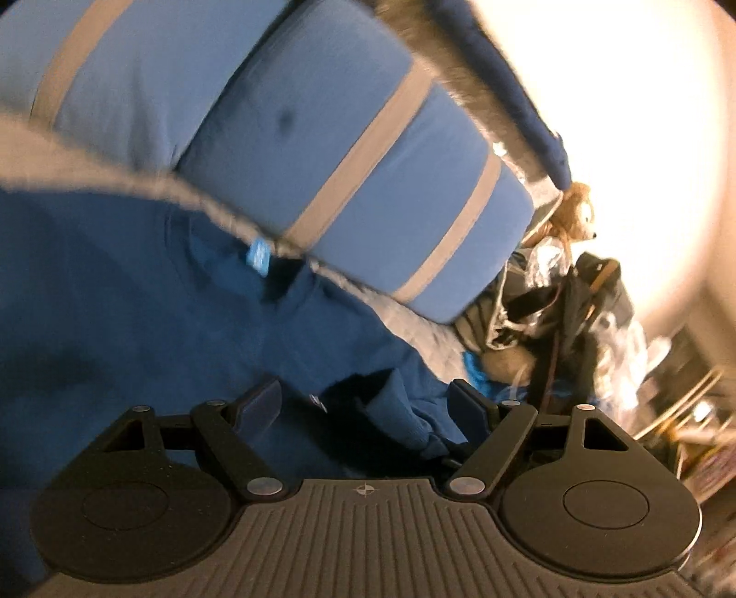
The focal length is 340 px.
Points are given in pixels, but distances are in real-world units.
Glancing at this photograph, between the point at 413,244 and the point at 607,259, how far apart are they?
0.874m

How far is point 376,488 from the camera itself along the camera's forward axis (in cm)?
5.8

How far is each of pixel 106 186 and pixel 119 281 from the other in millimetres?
136

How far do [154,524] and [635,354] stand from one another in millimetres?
1109

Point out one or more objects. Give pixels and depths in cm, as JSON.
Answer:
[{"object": "bed", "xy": [413, 329], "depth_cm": 53.6}]

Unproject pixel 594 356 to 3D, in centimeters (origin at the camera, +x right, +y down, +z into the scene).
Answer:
(51.0, 11.5, 62.4)

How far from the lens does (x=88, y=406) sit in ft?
0.438

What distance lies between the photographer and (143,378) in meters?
0.176

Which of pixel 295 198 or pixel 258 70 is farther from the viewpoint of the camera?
pixel 295 198

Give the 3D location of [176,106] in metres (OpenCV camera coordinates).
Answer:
(-0.200, -0.208, 0.267)

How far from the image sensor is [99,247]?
19.4 centimetres

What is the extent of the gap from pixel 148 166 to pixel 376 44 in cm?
30.8

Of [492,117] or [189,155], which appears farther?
[492,117]

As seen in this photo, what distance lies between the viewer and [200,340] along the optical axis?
0.237 meters

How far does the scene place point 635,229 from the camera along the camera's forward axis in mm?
1162

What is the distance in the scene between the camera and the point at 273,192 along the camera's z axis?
1.245 ft

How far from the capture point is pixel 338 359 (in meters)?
0.352

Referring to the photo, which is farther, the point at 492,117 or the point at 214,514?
the point at 492,117
